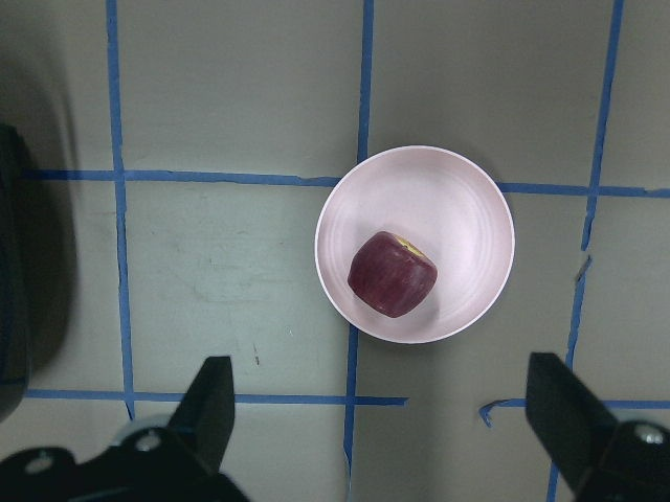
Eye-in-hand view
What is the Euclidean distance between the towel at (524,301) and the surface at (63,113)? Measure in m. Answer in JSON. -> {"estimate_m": null}
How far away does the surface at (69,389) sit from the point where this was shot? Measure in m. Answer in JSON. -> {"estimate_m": 0.522}
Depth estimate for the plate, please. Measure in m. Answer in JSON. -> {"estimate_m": 0.498}
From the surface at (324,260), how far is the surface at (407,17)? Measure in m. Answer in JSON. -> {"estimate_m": 0.246}
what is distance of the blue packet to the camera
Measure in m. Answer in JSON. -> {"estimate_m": null}
